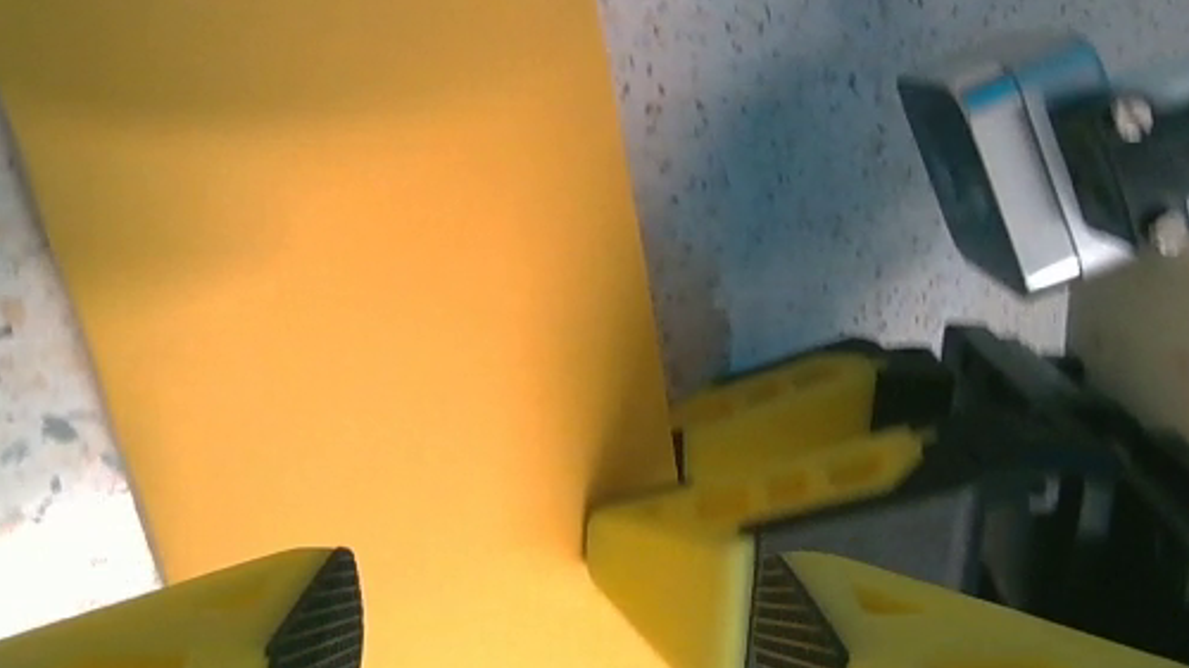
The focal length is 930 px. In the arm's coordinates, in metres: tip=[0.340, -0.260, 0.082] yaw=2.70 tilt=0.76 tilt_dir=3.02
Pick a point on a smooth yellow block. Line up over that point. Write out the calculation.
Smooth yellow block: at (315, 127)
Spot straight below the gripper: (271, 398)
Offset right in the image ≈ 0.011 m
Offset up in the image ≈ 0.040 m
Image right, in the arm's axes = (cos(yaw), sin(yaw)) = (cos(2.70), sin(2.70)) = (-0.904, 0.427)
Image up, in the arm's axes = (-sin(yaw), cos(yaw)) = (-0.427, -0.904)
Move = offset right * image right + offset up * image up = 0.011 * (-0.904, 0.427) + 0.040 * (-0.427, -0.904) = (-0.027, -0.031) m
Target = tip + move = (0.340, -0.260) + (-0.027, -0.031) = (0.313, -0.291) m
Length of the move = sqrt((-0.027)^2 + (-0.031)^2) = 0.041 m
Already lined up (within 0.02 m)? 0.041 >= 0.02, so no
